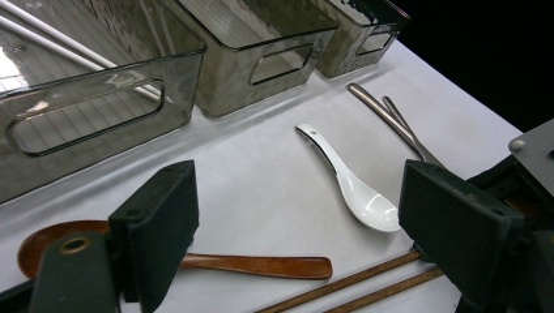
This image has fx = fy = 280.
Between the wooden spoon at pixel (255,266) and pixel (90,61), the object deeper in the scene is pixel (90,61).
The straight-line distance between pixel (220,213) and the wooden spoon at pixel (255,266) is 47 mm.
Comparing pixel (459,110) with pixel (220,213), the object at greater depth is pixel (459,110).
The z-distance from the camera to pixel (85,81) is 144 mm.
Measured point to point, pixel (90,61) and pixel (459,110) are 499 mm apart.
